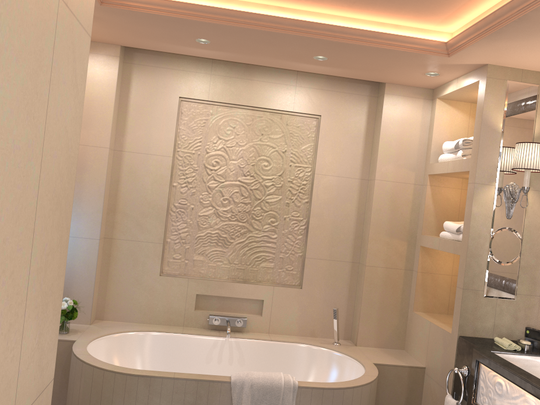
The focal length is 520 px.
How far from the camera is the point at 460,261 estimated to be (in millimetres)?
3178

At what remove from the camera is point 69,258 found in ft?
11.7

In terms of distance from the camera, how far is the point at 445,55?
307 centimetres

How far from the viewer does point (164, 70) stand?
3.78m

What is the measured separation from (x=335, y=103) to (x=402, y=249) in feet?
3.96

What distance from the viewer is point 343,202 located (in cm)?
395

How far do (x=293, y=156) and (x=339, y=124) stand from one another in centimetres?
43

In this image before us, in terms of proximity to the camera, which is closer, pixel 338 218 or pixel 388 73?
pixel 388 73

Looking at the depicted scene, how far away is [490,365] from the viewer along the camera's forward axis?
266 centimetres

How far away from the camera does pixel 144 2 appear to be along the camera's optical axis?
283 centimetres

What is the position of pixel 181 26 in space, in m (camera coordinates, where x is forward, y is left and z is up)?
(3.04, 0.52, 1.03)

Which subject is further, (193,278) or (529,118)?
(193,278)

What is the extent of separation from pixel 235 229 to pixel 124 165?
94cm

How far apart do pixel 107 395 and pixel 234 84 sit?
2276 mm

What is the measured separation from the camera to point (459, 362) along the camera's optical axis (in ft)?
10.1

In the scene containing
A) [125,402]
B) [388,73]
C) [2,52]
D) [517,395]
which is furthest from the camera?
[388,73]

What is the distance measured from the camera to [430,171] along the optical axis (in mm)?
3758

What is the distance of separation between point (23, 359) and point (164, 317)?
3.13 metres

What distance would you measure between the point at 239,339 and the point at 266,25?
84.6 inches

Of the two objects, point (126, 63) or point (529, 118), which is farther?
point (126, 63)

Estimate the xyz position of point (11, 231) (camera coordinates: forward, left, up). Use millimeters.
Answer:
(668, 334, -38)

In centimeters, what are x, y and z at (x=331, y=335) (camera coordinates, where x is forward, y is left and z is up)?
(396, -47, -102)

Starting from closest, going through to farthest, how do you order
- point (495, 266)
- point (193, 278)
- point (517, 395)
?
point (517, 395)
point (495, 266)
point (193, 278)
